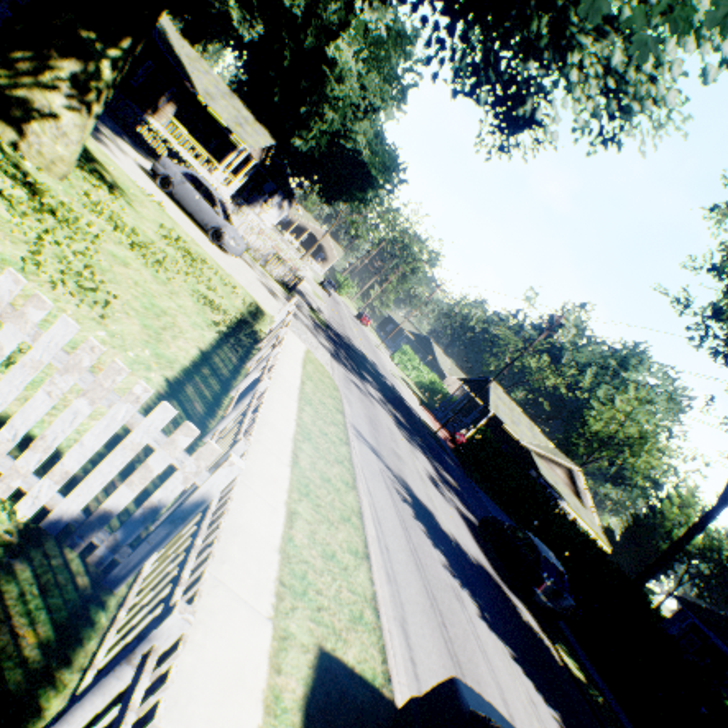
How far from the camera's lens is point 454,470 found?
2981 cm

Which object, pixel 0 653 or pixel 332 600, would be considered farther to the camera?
pixel 332 600

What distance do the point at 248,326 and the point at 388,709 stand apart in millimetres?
11657

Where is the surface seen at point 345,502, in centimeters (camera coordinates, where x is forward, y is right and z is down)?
(1023, -35, 273)

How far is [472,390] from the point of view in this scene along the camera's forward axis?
5463cm

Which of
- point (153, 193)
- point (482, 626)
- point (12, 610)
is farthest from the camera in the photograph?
point (153, 193)

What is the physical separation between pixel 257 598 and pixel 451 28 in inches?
444

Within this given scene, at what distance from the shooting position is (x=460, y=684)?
502 cm

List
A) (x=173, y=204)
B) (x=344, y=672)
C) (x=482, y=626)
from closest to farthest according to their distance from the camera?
(x=344, y=672)
(x=482, y=626)
(x=173, y=204)

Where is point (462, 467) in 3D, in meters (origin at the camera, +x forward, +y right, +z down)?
(35.91, 6.80, 7.19)

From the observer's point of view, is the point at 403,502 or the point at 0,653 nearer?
the point at 0,653

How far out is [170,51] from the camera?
29763mm

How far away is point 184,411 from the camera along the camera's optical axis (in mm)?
7882

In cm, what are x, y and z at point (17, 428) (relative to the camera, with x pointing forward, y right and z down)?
(387, -256, 48)

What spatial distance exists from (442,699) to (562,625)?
17.1m

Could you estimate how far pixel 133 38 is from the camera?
11727mm

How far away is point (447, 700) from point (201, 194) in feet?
72.2

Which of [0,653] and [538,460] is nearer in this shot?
[0,653]

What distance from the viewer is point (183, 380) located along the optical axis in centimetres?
876

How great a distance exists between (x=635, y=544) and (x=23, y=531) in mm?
87625

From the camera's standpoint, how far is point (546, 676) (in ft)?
40.9

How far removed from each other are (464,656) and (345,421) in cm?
808

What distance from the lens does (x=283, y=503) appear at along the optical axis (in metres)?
7.88
